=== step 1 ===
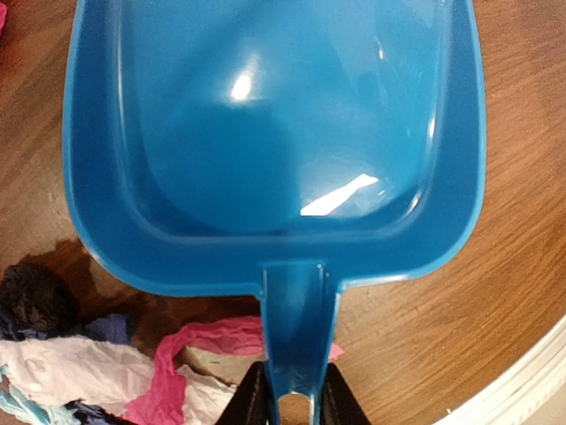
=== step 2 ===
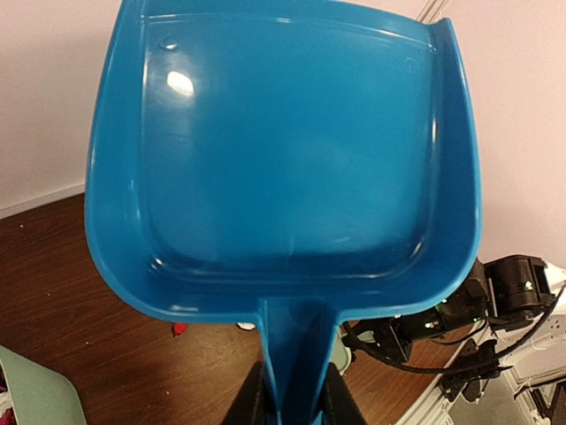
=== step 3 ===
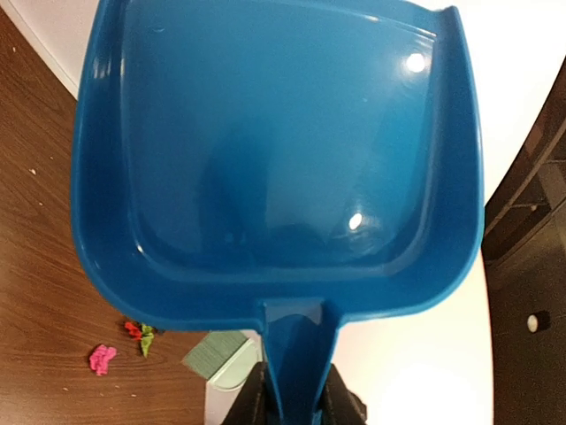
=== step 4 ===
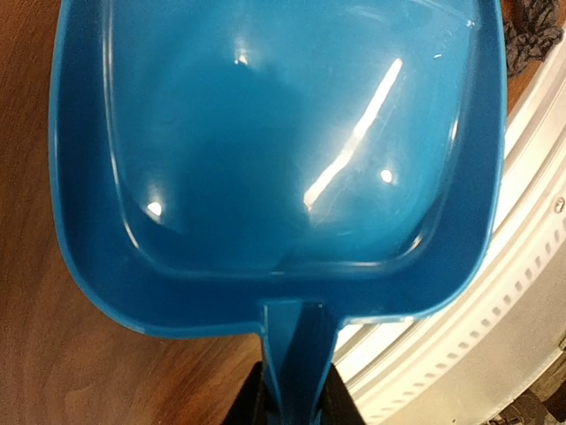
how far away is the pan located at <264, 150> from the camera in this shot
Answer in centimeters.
7.9 cm.
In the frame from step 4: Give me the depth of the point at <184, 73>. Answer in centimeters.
6.8 cm.
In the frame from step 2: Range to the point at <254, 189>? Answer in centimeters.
9.4 cm.
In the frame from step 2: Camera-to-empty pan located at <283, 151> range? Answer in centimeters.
9.5 cm.
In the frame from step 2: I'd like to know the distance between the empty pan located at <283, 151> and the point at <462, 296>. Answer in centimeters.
27.1 cm.
